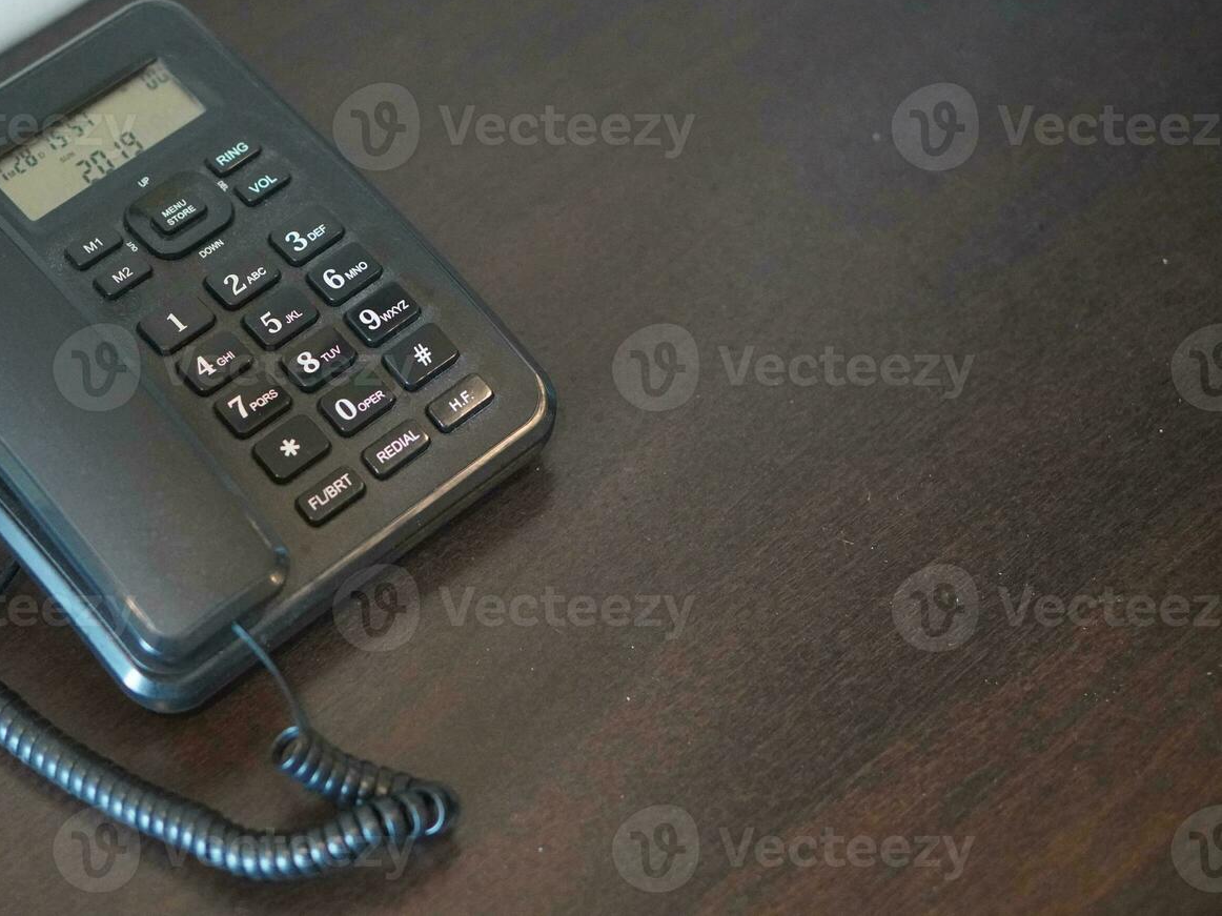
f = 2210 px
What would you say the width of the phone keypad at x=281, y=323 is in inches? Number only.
2.2
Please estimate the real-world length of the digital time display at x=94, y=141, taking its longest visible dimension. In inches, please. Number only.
2.2
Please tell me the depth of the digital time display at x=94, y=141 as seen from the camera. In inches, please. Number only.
23.0
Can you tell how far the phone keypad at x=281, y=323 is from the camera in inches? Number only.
21.8
